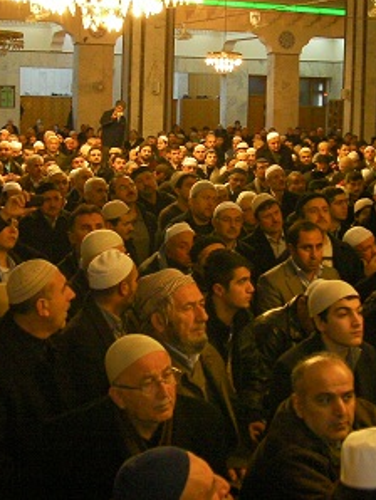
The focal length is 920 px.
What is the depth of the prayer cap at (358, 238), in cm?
505.0
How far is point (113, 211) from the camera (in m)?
5.695
